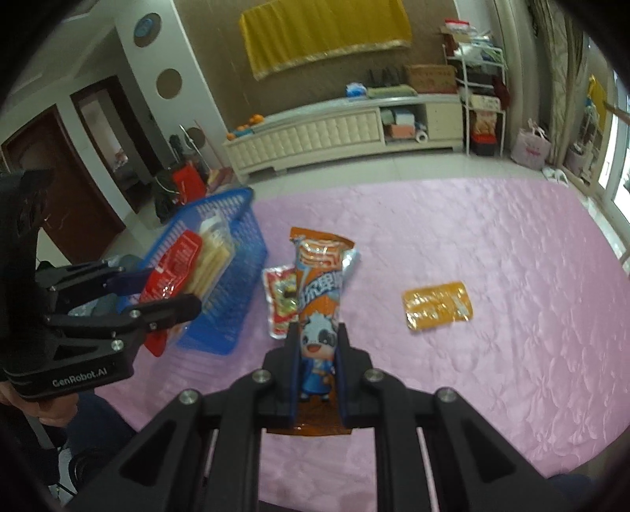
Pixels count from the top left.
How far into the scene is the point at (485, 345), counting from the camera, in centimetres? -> The depth is 22.6 cm.
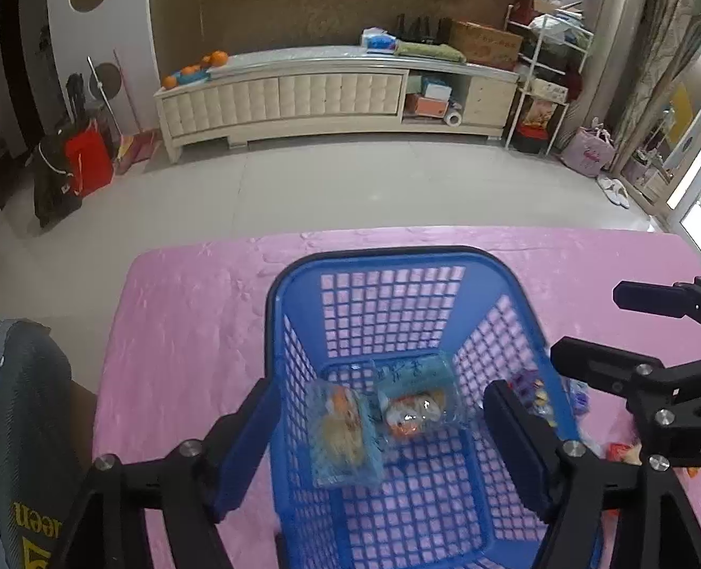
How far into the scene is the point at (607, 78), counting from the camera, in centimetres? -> The depth is 104.4 cm.
